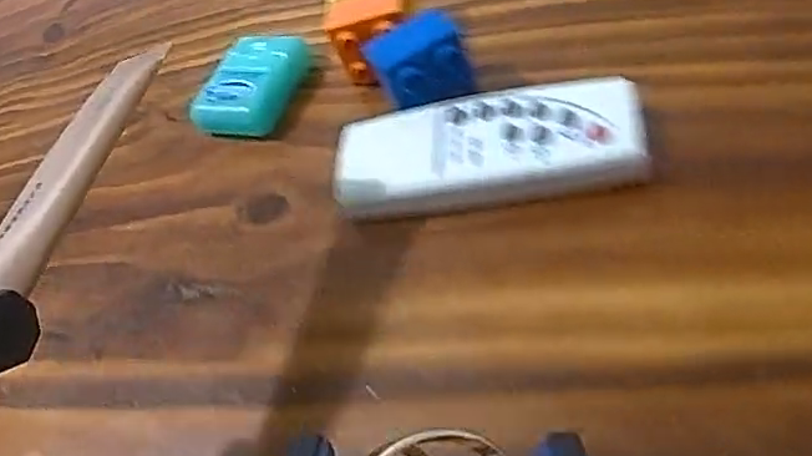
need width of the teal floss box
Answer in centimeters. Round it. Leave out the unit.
5
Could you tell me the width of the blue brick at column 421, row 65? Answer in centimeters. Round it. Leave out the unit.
3
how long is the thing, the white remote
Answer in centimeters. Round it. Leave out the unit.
10
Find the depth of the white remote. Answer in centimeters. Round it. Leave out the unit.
24
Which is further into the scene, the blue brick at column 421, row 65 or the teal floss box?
teal floss box
